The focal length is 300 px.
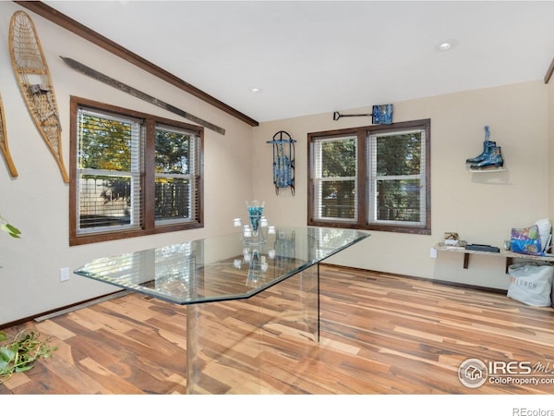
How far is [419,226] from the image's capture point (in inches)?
150

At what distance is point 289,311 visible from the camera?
283cm

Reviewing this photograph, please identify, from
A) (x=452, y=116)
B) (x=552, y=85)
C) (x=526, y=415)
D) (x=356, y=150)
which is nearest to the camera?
(x=526, y=415)

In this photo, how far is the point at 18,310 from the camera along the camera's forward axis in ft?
8.31

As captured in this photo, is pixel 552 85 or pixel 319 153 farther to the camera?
pixel 319 153

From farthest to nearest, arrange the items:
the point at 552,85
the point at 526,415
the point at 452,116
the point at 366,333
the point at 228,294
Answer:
the point at 452,116 → the point at 552,85 → the point at 366,333 → the point at 526,415 → the point at 228,294

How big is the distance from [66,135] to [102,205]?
78 centimetres

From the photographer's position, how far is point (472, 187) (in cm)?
344

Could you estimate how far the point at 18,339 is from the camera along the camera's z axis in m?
2.26

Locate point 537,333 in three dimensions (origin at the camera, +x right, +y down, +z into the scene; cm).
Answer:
(209, 100, 239)

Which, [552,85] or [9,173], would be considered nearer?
[9,173]

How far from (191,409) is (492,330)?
2398 mm

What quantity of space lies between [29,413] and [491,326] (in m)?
3.21

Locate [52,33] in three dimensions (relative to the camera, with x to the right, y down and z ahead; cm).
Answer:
(-205, -159, 271)

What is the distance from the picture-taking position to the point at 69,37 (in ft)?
9.28

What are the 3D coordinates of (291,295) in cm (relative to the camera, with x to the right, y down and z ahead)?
(15, 94, 321)

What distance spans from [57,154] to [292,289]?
267 cm

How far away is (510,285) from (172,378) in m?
3.46

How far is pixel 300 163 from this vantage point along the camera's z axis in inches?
184

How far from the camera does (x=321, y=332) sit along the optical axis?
2.42 metres

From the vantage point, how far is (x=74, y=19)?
274cm

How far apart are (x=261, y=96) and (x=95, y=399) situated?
3.68 meters

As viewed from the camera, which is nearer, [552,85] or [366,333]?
[366,333]
